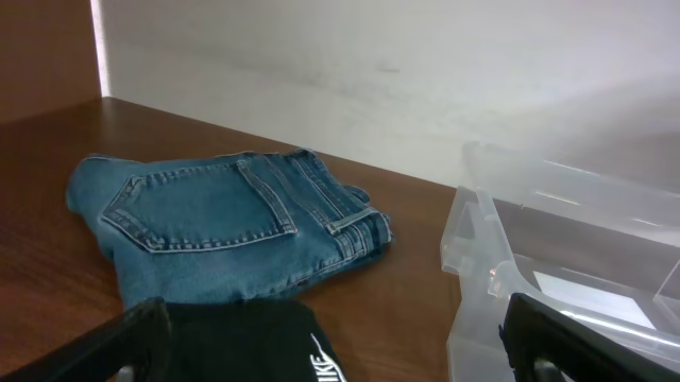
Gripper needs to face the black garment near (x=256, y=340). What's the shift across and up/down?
60 mm left and 131 mm down
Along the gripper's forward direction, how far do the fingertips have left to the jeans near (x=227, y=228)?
194 mm
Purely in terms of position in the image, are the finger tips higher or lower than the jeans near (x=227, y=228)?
lower
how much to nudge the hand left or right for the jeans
102 mm left
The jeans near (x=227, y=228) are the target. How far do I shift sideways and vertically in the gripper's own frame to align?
102 mm left and 94 mm down
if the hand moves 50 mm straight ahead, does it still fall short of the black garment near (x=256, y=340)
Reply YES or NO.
YES
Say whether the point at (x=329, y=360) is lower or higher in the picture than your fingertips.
lower
